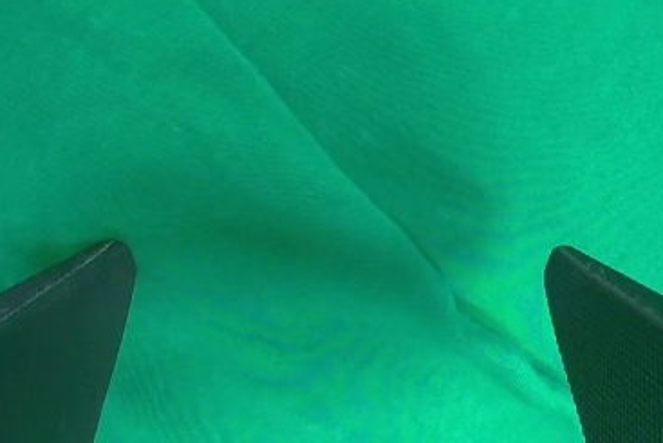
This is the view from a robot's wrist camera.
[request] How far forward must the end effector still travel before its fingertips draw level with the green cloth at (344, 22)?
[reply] 1.3in
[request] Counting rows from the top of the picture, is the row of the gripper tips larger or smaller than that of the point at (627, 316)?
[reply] smaller
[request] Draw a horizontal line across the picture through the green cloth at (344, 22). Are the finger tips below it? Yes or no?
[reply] yes
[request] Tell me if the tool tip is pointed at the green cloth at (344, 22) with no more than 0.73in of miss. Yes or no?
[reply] no
